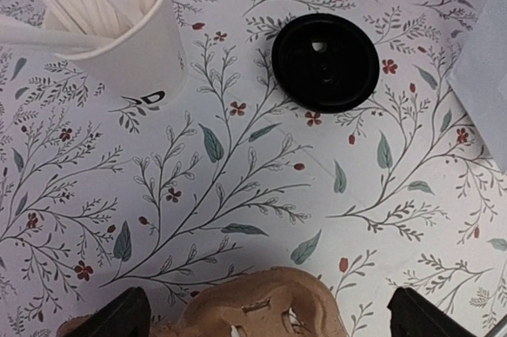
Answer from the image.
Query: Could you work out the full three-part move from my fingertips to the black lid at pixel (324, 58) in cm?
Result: right: 4.7 centimeters; up: 6.0 centimeters; forward: 19.5 centimeters
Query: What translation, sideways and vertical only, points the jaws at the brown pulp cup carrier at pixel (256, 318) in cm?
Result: left: 1.0 centimeters; down: 11.0 centimeters
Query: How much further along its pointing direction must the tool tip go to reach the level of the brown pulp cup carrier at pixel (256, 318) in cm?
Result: 6.9 centimeters
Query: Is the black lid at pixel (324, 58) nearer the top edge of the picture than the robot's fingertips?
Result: yes
